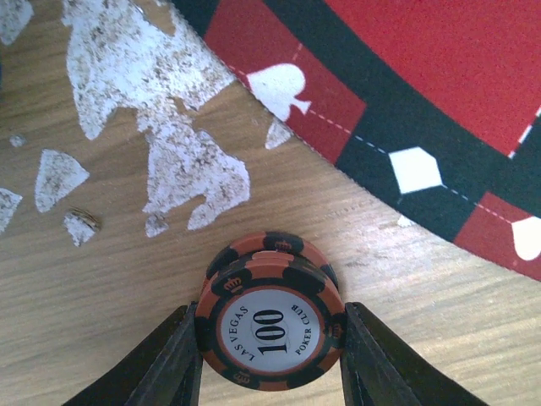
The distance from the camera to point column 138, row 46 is 79 millimetres.
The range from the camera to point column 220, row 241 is 92 millimetres.
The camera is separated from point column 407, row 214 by 91 millimetres.
